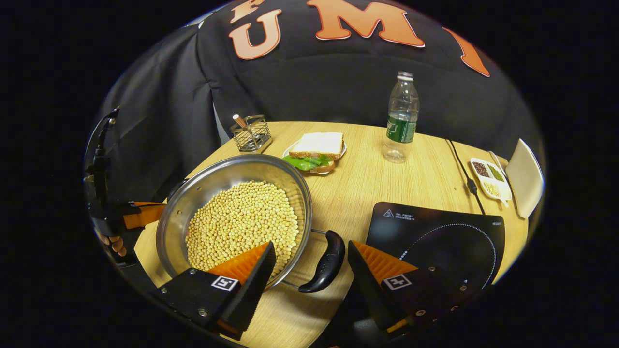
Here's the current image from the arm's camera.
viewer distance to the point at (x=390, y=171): 315 mm.
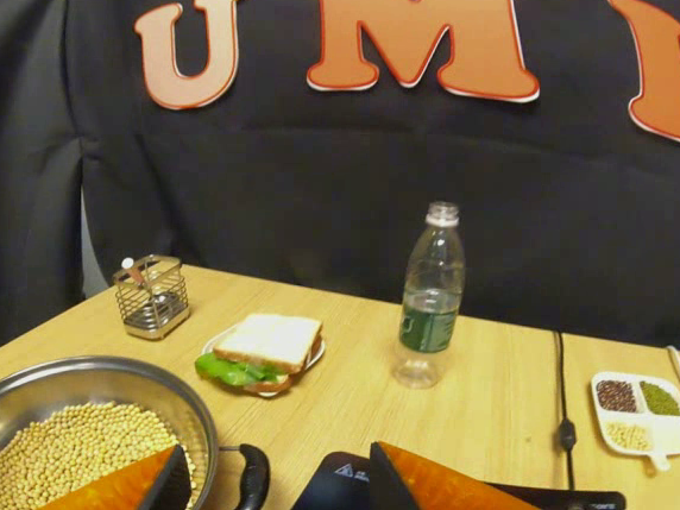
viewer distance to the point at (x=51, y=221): 684 mm.
